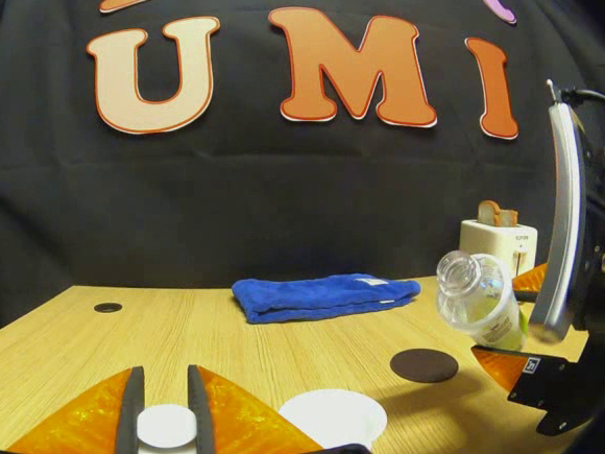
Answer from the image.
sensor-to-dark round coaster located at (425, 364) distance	0.414m
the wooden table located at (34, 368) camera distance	0.281m
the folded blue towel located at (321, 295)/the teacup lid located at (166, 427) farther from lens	the folded blue towel
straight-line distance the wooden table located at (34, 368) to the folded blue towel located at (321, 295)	0.508m
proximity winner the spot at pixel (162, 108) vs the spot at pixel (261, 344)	the spot at pixel (261, 344)
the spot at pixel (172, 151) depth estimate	0.665m
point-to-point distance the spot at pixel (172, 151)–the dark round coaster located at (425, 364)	0.658m
